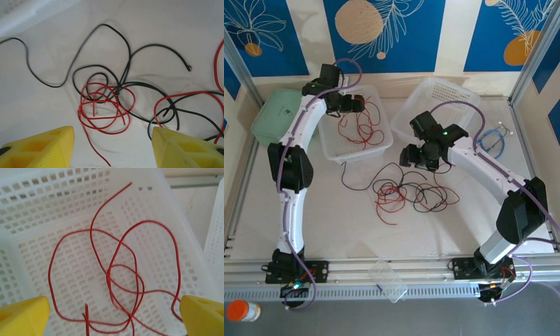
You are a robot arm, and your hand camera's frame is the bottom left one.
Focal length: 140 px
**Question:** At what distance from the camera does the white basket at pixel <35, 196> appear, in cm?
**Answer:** 18 cm

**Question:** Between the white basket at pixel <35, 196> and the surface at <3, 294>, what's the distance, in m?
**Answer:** 0.13 m

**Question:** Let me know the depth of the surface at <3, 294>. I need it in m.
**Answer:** 0.17 m

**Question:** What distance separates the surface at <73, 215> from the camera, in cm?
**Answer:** 23 cm

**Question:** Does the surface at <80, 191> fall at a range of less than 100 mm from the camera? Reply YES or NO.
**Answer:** NO

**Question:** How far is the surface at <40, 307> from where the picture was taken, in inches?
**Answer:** 3 in

